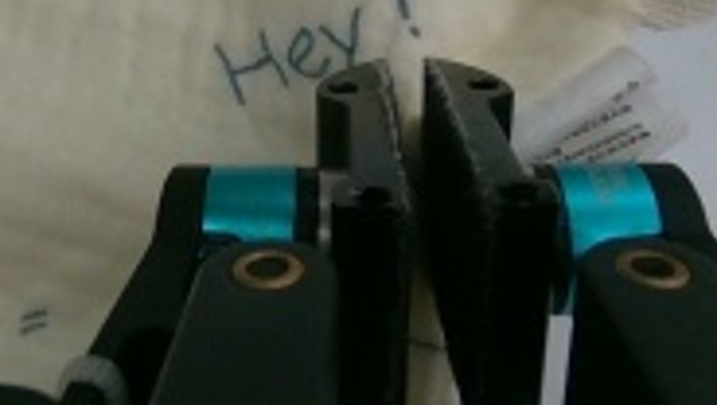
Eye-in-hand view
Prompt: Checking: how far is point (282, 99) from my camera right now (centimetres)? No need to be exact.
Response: 11 centimetres, roughly.

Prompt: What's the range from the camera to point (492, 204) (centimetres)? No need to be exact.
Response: 8 centimetres from the camera.

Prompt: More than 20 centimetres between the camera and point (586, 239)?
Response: no

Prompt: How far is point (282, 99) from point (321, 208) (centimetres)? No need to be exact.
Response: Around 3 centimetres, point to point.

